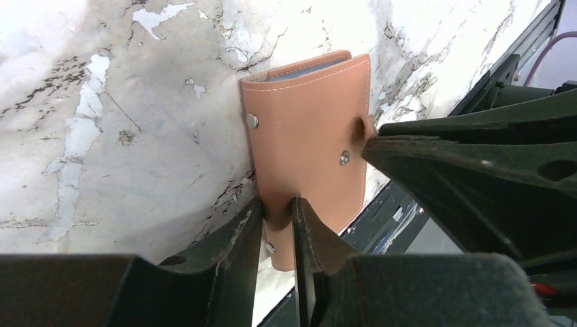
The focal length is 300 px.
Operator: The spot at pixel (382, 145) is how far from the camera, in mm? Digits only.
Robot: 141
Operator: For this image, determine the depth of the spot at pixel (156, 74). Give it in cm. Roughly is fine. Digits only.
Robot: 10
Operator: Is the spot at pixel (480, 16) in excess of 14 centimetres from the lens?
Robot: Yep.
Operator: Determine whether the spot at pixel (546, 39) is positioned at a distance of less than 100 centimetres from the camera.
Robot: Yep.
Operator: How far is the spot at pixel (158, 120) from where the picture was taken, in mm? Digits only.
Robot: 105
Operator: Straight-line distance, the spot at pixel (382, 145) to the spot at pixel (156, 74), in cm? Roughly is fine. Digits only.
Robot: 10
